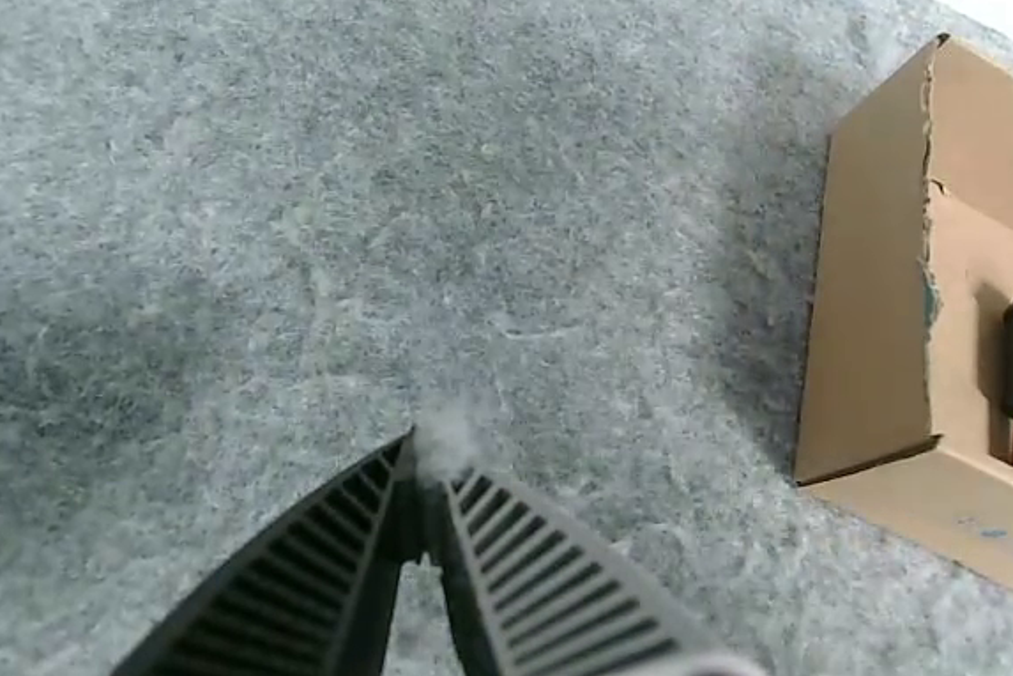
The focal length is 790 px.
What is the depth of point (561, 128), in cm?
26.4
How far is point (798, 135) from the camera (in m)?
0.30
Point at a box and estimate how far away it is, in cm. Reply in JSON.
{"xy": [867, 321], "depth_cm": 23.3}
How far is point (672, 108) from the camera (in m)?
0.29
